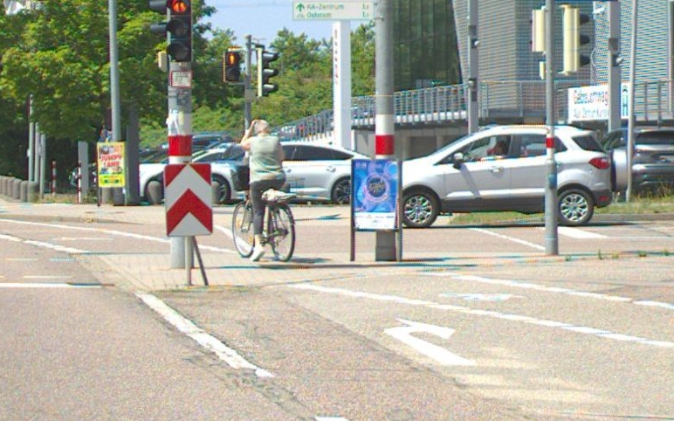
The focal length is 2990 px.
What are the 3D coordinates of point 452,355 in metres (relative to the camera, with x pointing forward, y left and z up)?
(22.23, -0.86, -1.06)

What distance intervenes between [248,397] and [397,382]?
65.2 inches

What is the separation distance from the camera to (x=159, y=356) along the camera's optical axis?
21317mm

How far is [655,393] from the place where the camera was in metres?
19.5

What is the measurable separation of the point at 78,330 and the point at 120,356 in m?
2.89

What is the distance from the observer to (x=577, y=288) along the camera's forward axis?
98.7 feet

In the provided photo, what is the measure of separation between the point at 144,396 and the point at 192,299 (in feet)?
32.3

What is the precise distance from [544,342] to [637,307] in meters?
4.46

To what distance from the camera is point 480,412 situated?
57.1 ft

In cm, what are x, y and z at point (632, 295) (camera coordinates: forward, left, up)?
(2925, -290, -83)

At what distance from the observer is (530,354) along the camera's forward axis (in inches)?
880

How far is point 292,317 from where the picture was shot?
25.8 metres

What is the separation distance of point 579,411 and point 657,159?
103 feet

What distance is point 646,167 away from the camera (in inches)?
1908

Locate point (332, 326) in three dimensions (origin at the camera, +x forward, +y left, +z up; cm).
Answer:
(2477, 4, -95)

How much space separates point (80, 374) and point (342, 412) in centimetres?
292

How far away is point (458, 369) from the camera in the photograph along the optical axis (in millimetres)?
20978

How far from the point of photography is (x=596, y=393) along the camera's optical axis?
63.2 feet
